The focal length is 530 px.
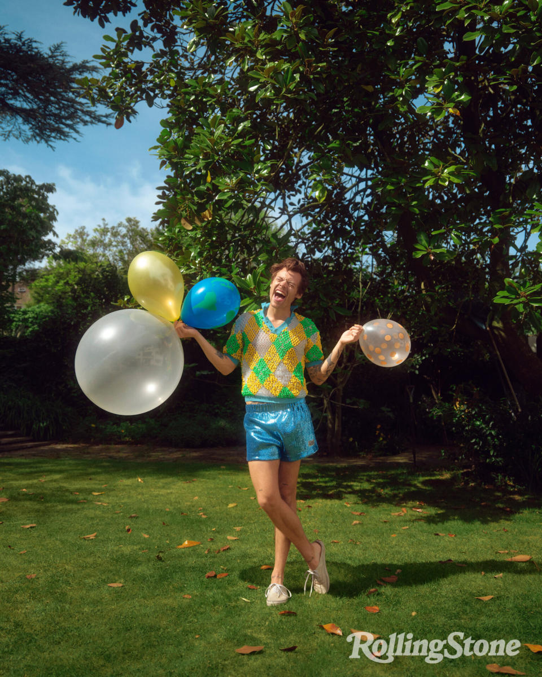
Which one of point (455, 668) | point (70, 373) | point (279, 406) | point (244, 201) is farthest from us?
point (70, 373)

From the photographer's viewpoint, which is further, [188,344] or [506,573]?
[188,344]

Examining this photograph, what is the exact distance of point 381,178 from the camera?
13.9 feet

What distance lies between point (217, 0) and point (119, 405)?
3.99 meters

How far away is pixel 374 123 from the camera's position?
209 inches

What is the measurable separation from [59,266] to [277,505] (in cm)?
1672

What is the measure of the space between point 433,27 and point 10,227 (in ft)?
35.8

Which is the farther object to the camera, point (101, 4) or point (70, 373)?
point (70, 373)

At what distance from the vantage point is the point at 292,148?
5422 millimetres

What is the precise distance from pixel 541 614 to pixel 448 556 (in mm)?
1074

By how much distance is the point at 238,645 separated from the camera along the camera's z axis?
2461 millimetres

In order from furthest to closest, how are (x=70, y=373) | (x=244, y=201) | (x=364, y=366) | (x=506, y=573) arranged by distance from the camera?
(x=70, y=373), (x=364, y=366), (x=244, y=201), (x=506, y=573)

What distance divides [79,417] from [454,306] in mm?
7999

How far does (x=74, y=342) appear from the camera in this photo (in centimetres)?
1170

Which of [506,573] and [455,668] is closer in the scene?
[455,668]

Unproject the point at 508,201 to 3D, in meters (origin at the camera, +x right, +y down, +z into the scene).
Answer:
(2.11, -1.22, 4.66)

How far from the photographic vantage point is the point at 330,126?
4.96 m

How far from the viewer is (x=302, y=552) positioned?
9.77 ft

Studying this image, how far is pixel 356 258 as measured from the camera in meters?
6.68

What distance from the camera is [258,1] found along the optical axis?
4.96m

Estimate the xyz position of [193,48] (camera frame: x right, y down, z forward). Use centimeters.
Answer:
(-78, -290, 526)

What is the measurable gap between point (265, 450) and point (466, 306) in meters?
4.70

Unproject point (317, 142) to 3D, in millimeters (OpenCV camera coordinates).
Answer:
(440, -1853, 4961)
